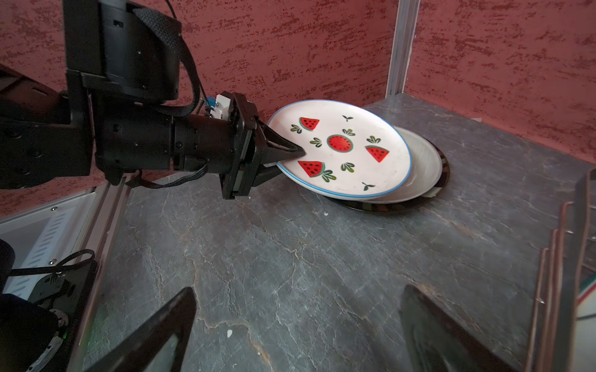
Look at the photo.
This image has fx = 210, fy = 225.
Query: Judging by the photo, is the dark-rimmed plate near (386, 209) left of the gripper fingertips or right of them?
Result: Right.
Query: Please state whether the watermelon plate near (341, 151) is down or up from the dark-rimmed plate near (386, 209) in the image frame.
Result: Up.
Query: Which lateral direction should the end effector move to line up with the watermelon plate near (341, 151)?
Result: Right.
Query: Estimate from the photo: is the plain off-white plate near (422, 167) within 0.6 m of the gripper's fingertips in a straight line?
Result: Yes.
